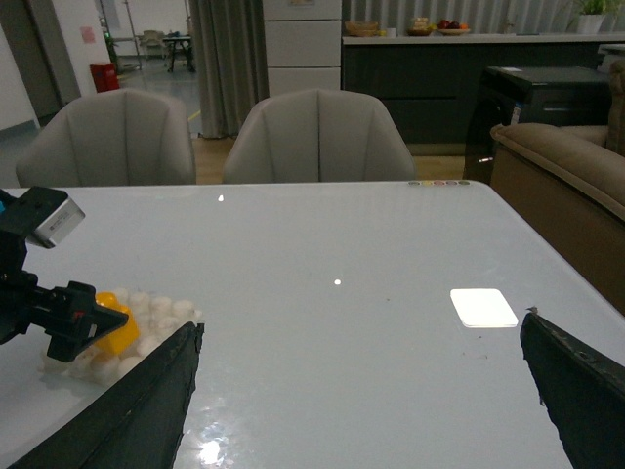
how far is it the spot at x=546, y=354 to the yellow block near x=122, y=336

Roughly 15.5 inches

Given the spot at x=309, y=133 and the yellow block near x=122, y=336, return the one farther from the camera.

The spot at x=309, y=133

In terms of distance to the camera, which is greater: the spot at x=82, y=155 or the spot at x=327, y=444?

The spot at x=82, y=155

Out of the spot at x=377, y=346 and the spot at x=441, y=398, which one is the farther away?

The spot at x=377, y=346

depth of the spot at x=546, y=354

Roughly 3.5 inches

Where along the depth axis is the spot at x=182, y=405, counting from the camera?

Roughly 3.5 inches

